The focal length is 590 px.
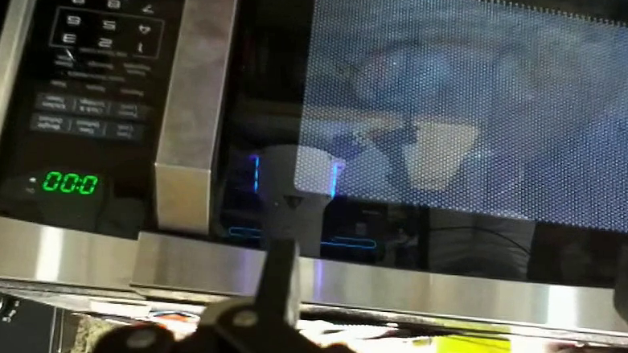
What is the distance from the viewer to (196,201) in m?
0.28

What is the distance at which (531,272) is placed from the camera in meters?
0.31

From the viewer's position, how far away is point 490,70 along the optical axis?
0.36 meters

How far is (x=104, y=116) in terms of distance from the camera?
0.34 metres

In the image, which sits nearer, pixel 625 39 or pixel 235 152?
pixel 235 152

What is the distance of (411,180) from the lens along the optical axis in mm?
325

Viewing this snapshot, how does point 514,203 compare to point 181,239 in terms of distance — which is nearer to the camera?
point 181,239

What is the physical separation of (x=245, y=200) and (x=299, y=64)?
0.09 meters

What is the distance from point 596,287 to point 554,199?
5.4 centimetres

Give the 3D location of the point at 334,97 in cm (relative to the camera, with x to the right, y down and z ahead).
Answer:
(1.2, -4.5, 33.9)

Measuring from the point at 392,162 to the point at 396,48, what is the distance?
0.07 metres

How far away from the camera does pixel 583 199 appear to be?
1.087 feet

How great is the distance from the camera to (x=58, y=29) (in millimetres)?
356

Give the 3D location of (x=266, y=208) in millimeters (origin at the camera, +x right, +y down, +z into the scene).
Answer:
(-25, 17, 311)

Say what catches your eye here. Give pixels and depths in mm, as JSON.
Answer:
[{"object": "steel-and-black Toshiba microwave", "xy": [507, 112], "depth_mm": 348}]

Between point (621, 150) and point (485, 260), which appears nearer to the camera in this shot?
point (485, 260)

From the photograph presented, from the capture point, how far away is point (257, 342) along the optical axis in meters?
0.11

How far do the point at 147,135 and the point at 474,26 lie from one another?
0.678ft
